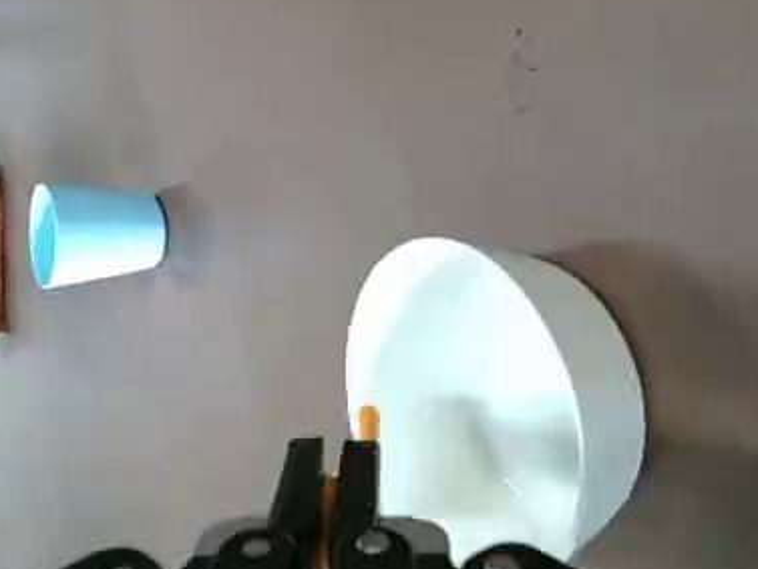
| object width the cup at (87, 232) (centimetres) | 6.4 |
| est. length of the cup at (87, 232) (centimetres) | 10.1 |
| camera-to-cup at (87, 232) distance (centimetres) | 54.0 |
